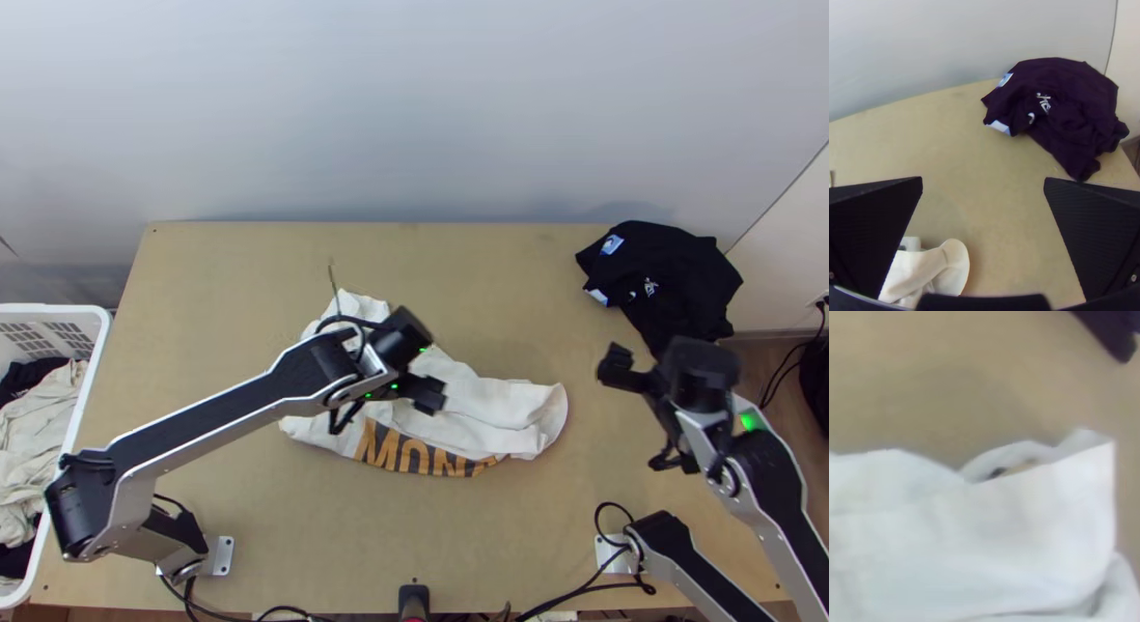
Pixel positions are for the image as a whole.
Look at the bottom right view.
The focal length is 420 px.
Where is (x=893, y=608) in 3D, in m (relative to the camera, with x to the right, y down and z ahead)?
(-0.043, 0.070, 0.197)

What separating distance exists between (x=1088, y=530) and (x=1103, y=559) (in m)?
0.020

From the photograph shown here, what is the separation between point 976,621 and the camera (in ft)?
0.711

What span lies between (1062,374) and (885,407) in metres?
0.214

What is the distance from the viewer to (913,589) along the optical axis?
203 mm

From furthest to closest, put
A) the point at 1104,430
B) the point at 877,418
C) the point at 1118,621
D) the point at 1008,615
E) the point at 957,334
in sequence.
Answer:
1. the point at 1104,430
2. the point at 957,334
3. the point at 877,418
4. the point at 1118,621
5. the point at 1008,615

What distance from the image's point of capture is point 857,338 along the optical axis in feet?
1.048

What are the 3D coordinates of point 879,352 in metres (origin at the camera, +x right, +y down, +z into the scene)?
(-0.079, -0.093, 0.324)

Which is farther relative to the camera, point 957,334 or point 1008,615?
point 957,334

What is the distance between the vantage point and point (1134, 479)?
439 mm

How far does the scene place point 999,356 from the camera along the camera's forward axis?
0.395m

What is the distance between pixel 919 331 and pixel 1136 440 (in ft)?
0.891

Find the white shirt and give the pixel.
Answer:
(896, 550)

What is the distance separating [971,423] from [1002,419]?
33 millimetres

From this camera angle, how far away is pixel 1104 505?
265mm

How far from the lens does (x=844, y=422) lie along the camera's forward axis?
11.12 inches

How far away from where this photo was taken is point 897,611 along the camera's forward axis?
19.8 centimetres

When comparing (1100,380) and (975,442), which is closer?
(975,442)
